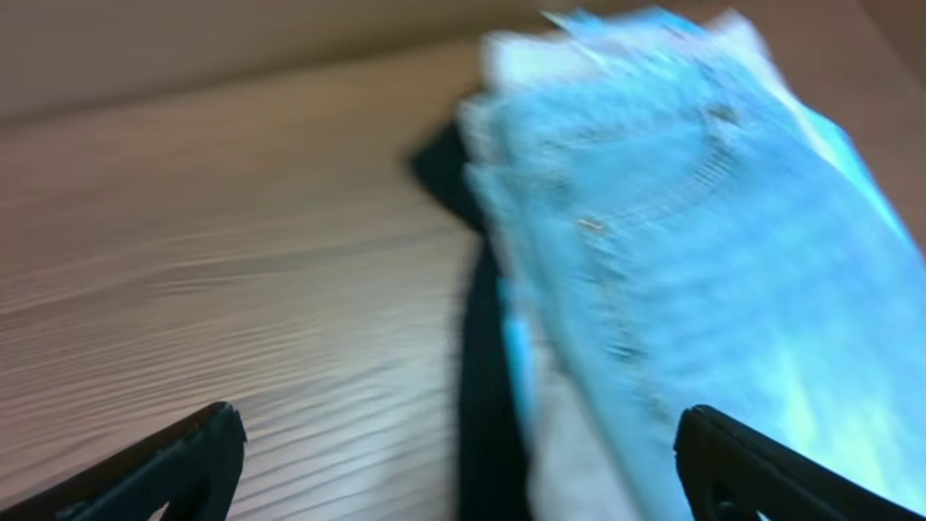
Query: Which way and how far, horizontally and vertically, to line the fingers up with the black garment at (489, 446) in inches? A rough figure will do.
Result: Right: 1 inch and down: 6 inches.
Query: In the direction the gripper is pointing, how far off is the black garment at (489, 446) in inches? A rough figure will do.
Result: 6 inches.
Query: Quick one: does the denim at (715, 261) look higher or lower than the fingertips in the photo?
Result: The denim at (715, 261) is higher in the photo.
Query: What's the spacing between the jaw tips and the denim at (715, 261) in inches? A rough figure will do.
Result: 9 inches.
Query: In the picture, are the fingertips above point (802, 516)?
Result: Yes.
